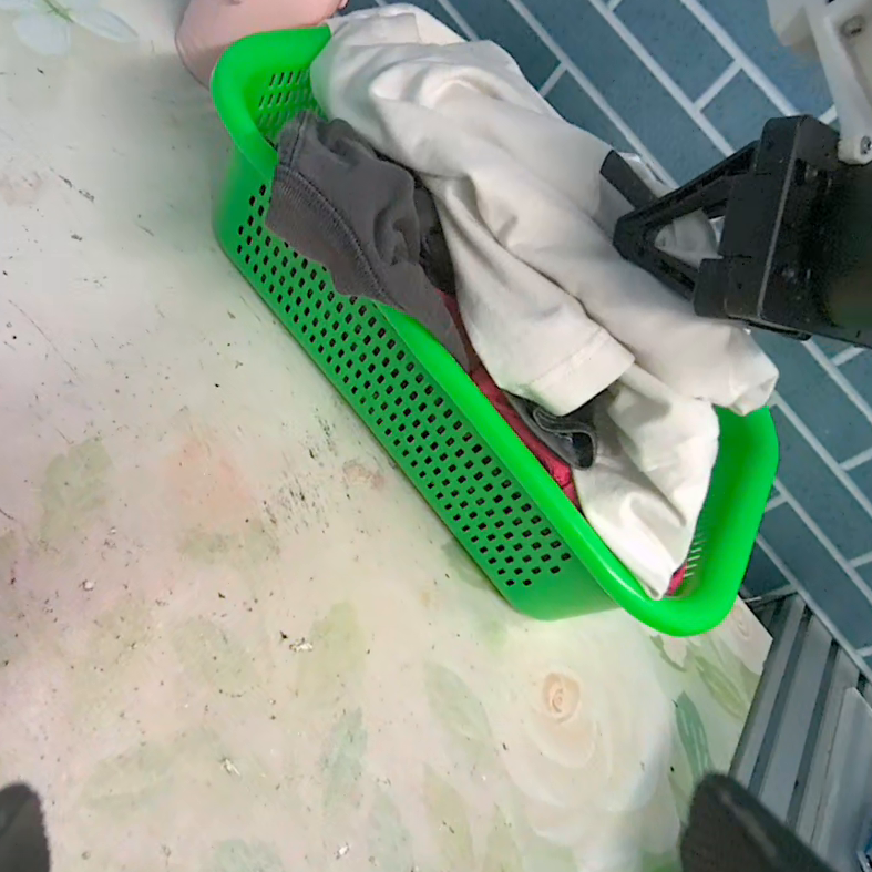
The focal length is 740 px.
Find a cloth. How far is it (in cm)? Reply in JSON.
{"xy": [355, 217], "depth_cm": 33.8}
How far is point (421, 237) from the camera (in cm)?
34.9
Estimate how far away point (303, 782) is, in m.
0.318
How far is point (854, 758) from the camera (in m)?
0.525
